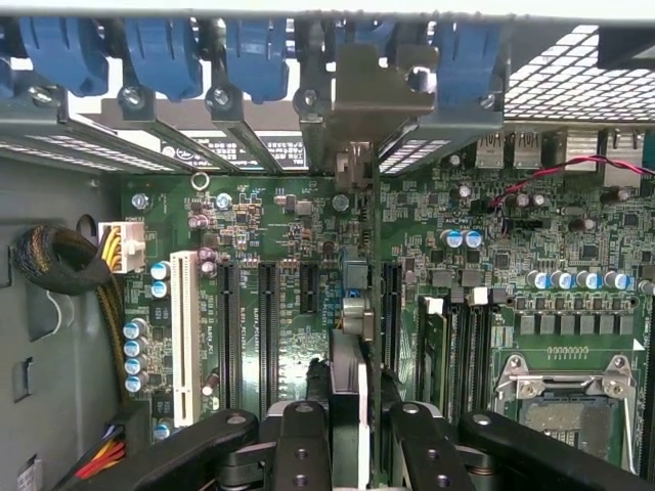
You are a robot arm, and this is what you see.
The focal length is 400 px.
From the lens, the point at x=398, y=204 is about 20.3 cm away.
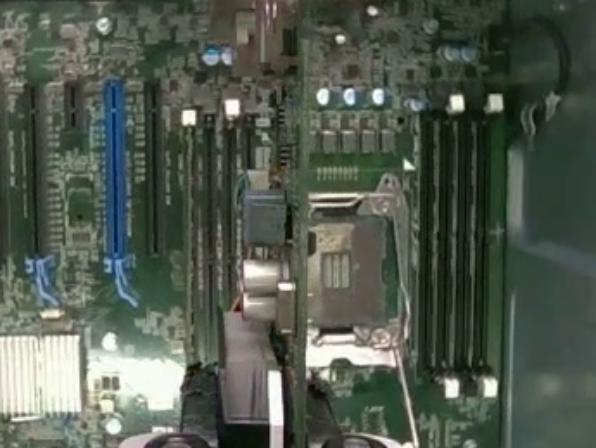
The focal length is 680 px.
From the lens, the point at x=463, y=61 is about 36.4 cm away.
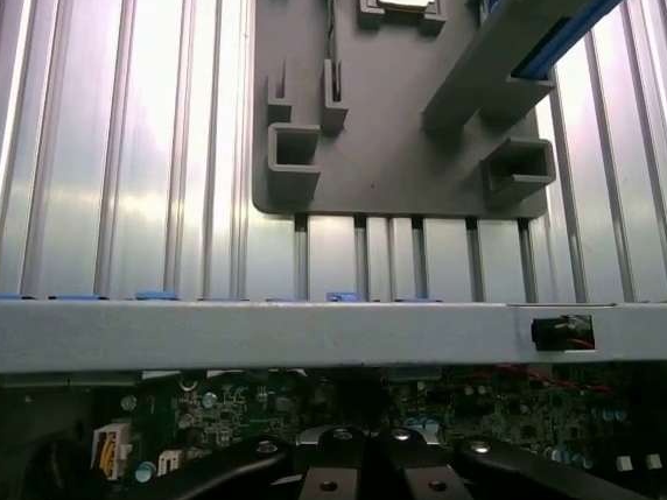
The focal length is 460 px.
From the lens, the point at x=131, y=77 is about 30.9 cm away.
